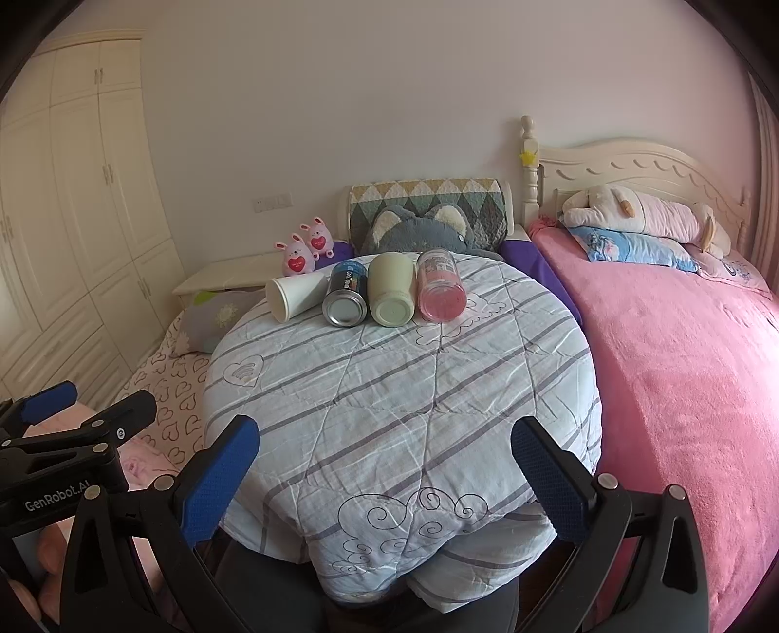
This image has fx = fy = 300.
1. The gripper is over the white paper cup and must go to the pink bottle at (x=442, y=300). Which way across the image should it move, left or right?
right
2. Imagine looking back at the camera from the far side of the scene. Would the white paper cup be on your left or right compared to the pink bottle at (x=442, y=300)?
right
